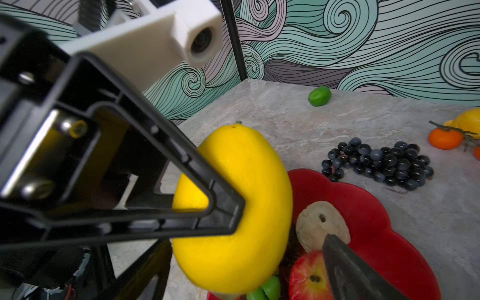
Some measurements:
Fingertips to the yellow lemon @ (227, 264), what's the distance?
Around 2.1cm

Estimate the distance from the fingertips to the small red fruit @ (309, 278).
Around 13.8cm

